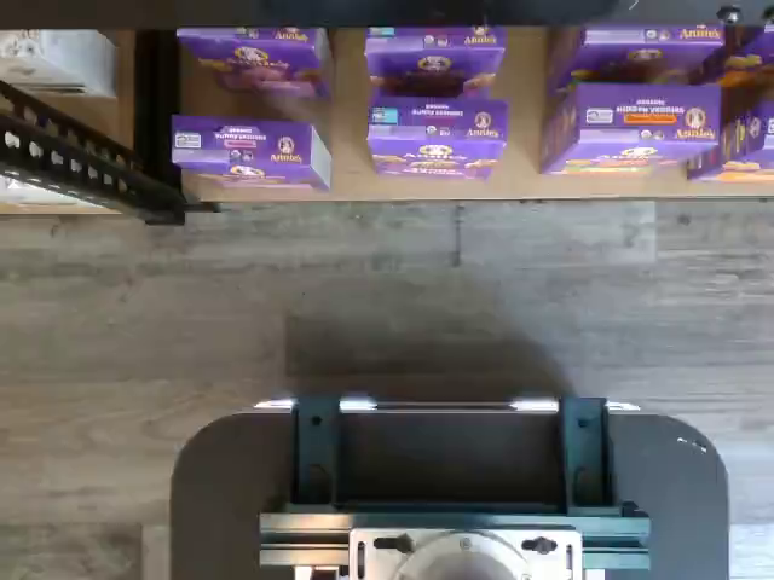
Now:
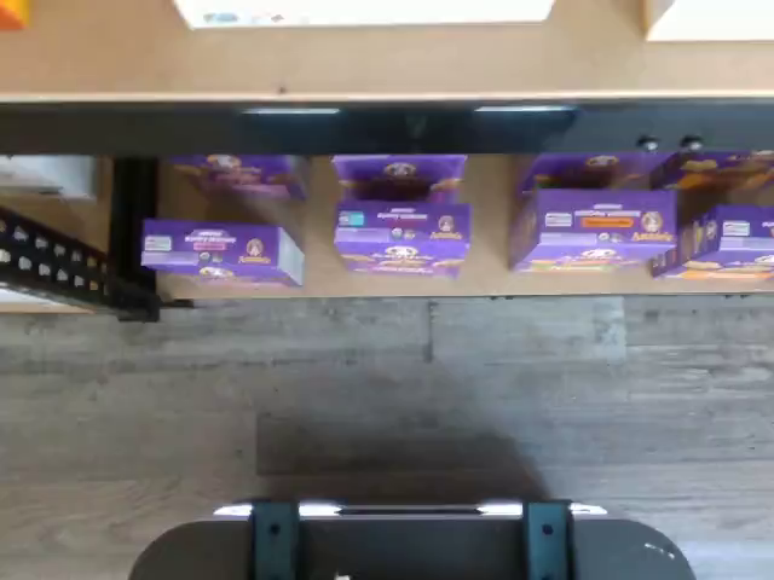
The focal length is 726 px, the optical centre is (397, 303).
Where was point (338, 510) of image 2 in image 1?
[374, 405]
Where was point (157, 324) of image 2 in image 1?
[183, 227]
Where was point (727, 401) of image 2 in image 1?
[755, 306]
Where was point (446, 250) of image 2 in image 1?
[482, 149]
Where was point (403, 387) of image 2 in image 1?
[430, 291]
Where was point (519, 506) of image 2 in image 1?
[554, 402]
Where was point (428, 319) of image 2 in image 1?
[456, 224]
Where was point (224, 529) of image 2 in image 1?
[267, 421]
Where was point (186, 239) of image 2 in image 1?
[217, 136]
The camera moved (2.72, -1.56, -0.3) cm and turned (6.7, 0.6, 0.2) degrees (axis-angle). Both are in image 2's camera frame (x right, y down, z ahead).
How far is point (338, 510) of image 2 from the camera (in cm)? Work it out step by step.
Match in image 1: (374, 405)
Lens distortion: small
Without the rotation = (374, 405) rotated by (-6.7, -0.6, -0.2) degrees = (366, 494)
Shift in x = 366 − 338 = 28 px
Pixels from centre = 366 − 397 = -31 px
Depth = (focal length × move right − pixels from centre × move ahead) ÷ shift = (726 × 2.72 − (-31) × (-0.3)) ÷ 28 = (1974.72 − 9.3) ÷ 28 = 1965.42 ÷ 28 = 70.2 cm
